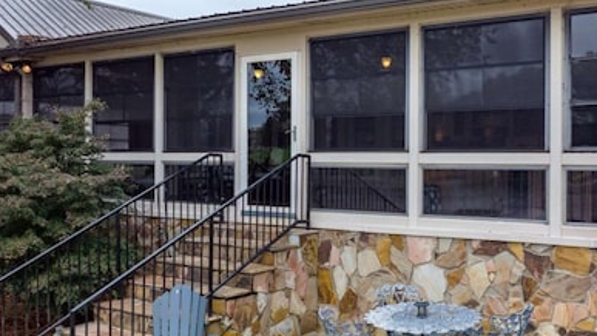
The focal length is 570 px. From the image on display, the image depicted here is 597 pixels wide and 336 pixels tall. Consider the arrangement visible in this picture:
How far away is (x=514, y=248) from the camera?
5351mm

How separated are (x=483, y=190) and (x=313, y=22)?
2.64 meters

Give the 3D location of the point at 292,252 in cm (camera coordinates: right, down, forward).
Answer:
(-6, 91, 623)

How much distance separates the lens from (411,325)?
4.51 m

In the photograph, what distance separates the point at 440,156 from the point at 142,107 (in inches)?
169

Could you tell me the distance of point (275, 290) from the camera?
5.96 m

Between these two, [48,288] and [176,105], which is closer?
[48,288]

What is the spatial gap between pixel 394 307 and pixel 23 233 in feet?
13.9

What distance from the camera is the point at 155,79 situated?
7.90m

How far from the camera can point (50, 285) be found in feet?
20.9

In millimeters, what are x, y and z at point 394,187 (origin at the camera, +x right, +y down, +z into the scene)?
(1030, 206, 6113)

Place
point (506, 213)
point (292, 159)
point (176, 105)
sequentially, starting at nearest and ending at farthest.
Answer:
point (506, 213) → point (292, 159) → point (176, 105)

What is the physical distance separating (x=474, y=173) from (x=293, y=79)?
7.80 ft

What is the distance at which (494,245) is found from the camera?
5454 millimetres

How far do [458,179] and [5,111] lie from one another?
7341 mm

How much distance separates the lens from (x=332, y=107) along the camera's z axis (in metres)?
6.55

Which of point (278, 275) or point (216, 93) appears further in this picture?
point (216, 93)

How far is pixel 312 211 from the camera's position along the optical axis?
6.61 m

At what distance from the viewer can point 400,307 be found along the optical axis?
5050 millimetres

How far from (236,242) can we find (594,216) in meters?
3.66

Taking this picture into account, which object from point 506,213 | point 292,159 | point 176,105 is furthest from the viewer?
point 176,105

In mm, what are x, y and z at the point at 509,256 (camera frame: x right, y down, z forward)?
(2014, 844, 5369)

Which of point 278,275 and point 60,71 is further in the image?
point 60,71
